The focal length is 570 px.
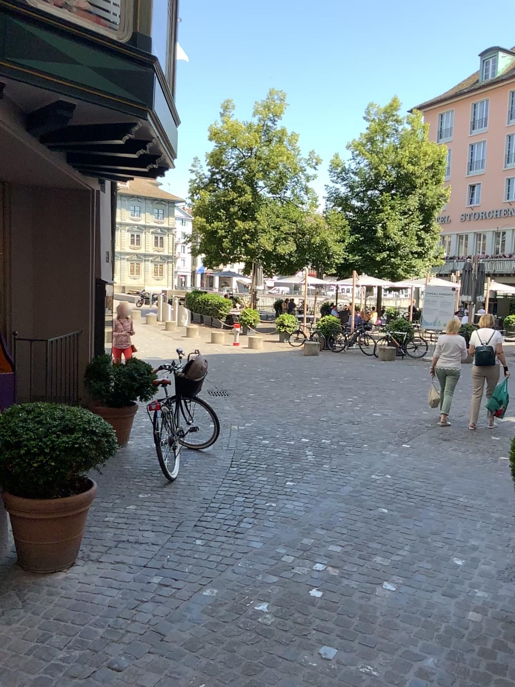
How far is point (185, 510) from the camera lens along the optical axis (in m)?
4.64

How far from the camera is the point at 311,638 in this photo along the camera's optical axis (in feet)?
9.45

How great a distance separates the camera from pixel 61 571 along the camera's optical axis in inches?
137

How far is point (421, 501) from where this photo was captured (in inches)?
196

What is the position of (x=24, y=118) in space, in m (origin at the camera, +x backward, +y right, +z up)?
(-4.24, -1.74, 1.66)

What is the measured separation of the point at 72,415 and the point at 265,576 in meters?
1.56

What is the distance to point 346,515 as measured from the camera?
4613 mm

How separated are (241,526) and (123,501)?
1.08 meters

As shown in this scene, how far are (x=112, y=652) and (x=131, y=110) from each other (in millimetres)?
3609

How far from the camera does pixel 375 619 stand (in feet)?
10.1

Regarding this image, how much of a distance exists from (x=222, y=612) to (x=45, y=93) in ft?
11.4

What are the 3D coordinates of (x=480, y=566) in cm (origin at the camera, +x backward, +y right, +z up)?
(-377, 146, -148)

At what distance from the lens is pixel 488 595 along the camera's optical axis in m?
3.38

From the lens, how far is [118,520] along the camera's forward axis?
434 cm

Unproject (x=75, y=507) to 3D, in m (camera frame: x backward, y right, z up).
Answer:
(-3.45, -1.11, -1.00)

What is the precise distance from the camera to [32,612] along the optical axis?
10.0ft
